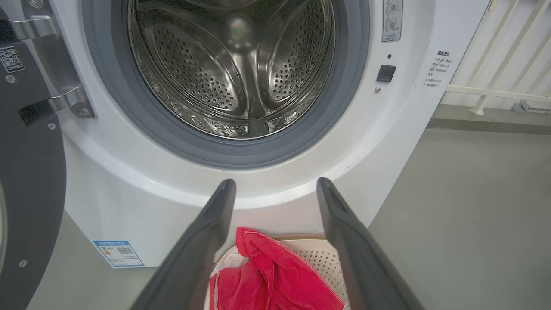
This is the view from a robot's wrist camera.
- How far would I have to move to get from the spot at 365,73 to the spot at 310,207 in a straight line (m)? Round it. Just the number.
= 0.26
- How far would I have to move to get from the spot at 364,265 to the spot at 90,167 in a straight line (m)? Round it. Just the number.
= 0.39
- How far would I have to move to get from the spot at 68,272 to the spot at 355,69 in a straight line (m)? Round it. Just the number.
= 0.75
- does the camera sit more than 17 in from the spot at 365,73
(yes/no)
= No
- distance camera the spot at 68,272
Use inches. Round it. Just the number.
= 19
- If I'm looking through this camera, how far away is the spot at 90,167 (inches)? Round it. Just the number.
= 12
